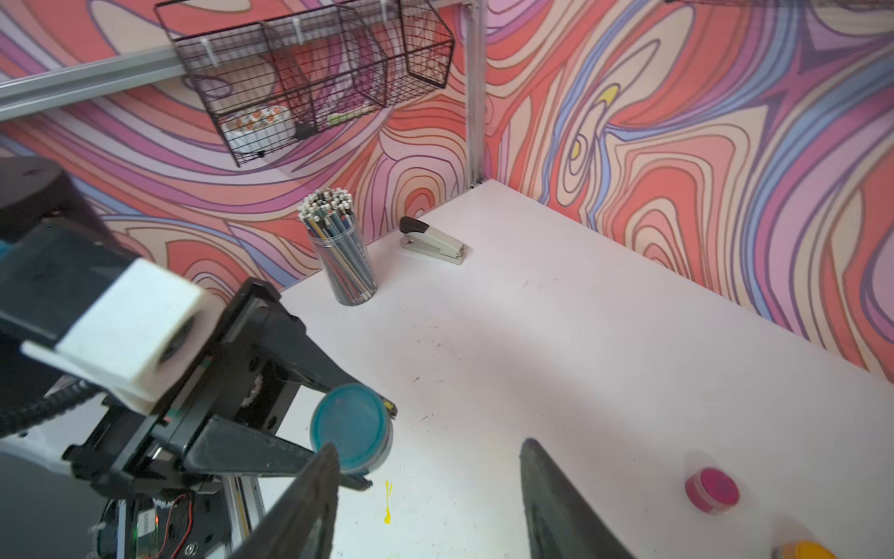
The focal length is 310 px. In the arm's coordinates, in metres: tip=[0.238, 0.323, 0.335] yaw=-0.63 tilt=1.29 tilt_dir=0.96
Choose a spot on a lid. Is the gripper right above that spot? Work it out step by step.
Lid: pixel (349, 422)
Going straight down, the gripper lands: below the image
Error right in the image ≈ -0.039 m
Error up in the image ≈ 0.025 m
Image right, in the arm's axes = (cos(yaw), sin(yaw)) = (cos(-0.63), sin(-0.63)) = (0.808, -0.589)
Image up, in the arm's axes = (-sin(yaw), cos(yaw)) = (0.589, 0.808)
Move = error right × image right + error up × image up = -0.039 × (0.808, -0.589) + 0.025 × (0.589, 0.808) = (-0.017, 0.043) m
Goal = tip + move = (0.238, 0.323) + (-0.017, 0.043) = (0.221, 0.366) m
Distance to move = √((-0.017)² + 0.043²) = 0.046 m
Lined up (within 0.02 m)? 0.046 ≥ 0.02, so no
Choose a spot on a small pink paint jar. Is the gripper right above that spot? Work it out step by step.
Small pink paint jar: pixel (712, 490)
Going straight down, the gripper lands: below the image
Error right in the image ≈ 0.260 m
Error up in the image ≈ 0.064 m
Image right, in the arm's axes = (cos(yaw), sin(yaw)) = (cos(-0.63), sin(-0.63)) = (0.808, -0.589)
Image up, in the arm's axes = (-sin(yaw), cos(yaw)) = (0.589, 0.808)
Move = error right × image right + error up × image up = 0.260 × (0.808, -0.589) + 0.064 × (0.589, 0.808) = (0.248, -0.101) m
Goal = tip + move = (0.238, 0.323) + (0.248, -0.101) = (0.486, 0.222) m
Distance to move = √(0.248² + (-0.101)²) = 0.268 m
Lined up (within 0.02 m)? 0.268 ≥ 0.02, so no
